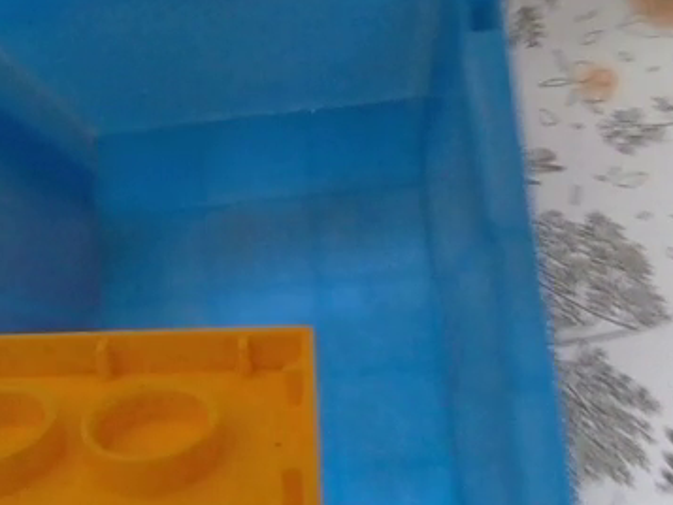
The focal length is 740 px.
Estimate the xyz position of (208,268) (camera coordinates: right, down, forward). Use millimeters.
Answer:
(-48, 6, 276)

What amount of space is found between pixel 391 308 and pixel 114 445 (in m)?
0.21

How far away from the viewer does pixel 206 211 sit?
28.0 centimetres

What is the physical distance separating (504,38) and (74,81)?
14.1cm

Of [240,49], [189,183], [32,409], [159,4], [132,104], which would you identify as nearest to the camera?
[32,409]

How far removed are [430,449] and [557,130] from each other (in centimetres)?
12.8

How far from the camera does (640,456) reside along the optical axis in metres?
0.26

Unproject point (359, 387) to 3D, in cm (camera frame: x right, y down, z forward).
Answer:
(0.8, 4.9, 26.7)

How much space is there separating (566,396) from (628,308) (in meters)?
0.04

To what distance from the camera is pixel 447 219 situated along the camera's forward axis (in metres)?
0.24

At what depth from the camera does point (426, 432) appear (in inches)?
10.37

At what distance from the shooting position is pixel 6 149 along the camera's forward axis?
213mm

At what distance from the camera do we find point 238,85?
0.26m

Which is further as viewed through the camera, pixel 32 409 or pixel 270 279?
pixel 270 279

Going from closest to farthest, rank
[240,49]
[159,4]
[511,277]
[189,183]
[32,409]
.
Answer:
1. [32,409]
2. [511,277]
3. [159,4]
4. [240,49]
5. [189,183]

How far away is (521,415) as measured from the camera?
16.0cm

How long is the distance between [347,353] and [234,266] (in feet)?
0.17

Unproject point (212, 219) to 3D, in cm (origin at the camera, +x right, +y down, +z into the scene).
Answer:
(-4.8, -1.2, 27.9)

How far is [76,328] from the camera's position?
0.25 meters

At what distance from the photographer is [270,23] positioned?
0.714ft

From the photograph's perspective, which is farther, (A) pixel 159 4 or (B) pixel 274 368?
(A) pixel 159 4

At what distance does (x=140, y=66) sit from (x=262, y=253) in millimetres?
81
